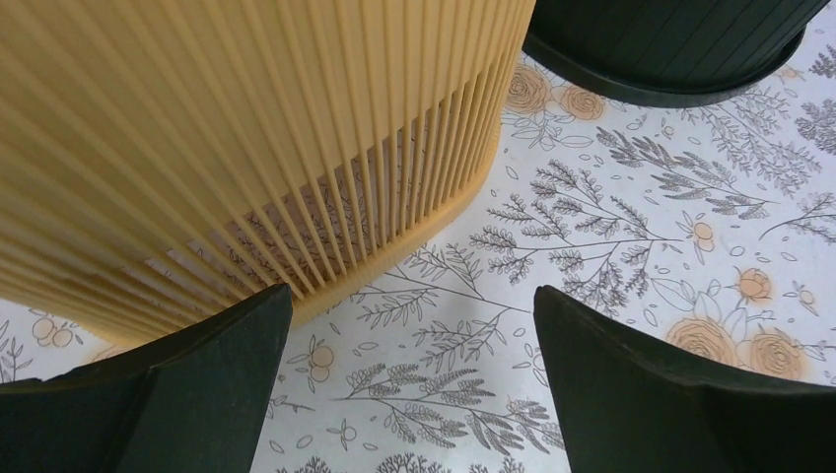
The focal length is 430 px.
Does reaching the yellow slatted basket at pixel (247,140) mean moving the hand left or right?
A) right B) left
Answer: B
